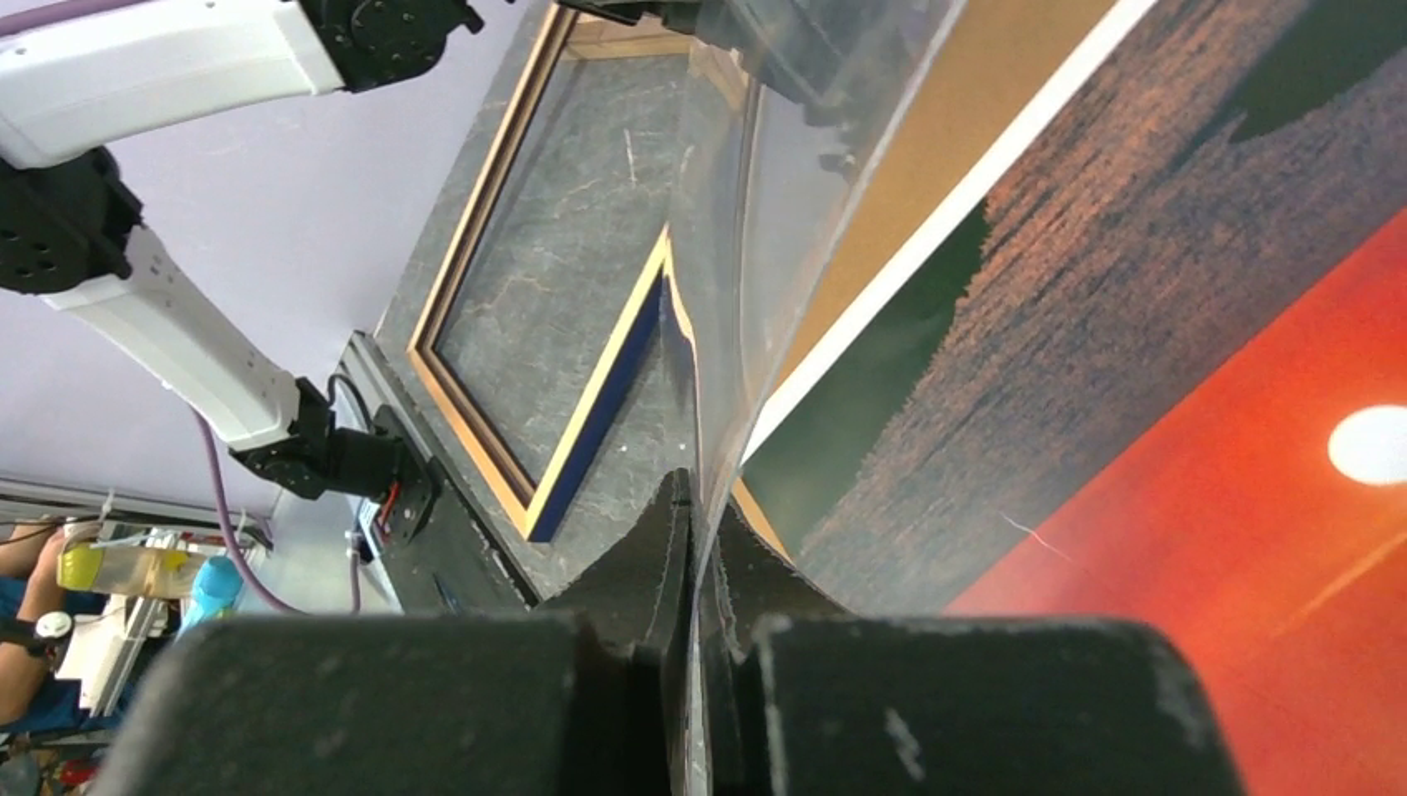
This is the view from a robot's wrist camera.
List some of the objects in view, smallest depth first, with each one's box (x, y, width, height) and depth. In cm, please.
1. wooden picture frame: [407, 7, 378, 549]; 50.5 cm
2. yellow bottle: [56, 541, 151, 58]; 104.0 cm

